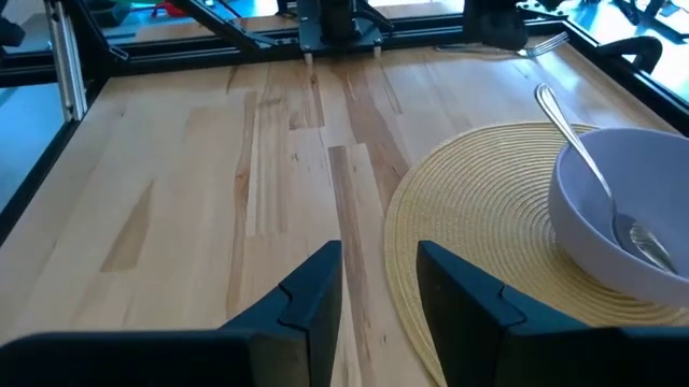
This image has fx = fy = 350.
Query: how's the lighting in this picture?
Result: it's bright enough to see things clearly, with some glare toward the back of the table.
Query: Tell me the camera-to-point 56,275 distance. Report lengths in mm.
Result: 292 millimetres
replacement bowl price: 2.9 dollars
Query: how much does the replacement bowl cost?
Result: the replacement bowl costs 2.9 dollars.
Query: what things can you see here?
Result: there's a pale bowl with a spoon in it, a round woven placemat, a fork, a wooden tabletop, a black frame and the gripper's fingers.
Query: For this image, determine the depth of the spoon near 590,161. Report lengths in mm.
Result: 273 millimetres
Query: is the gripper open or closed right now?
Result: it's open
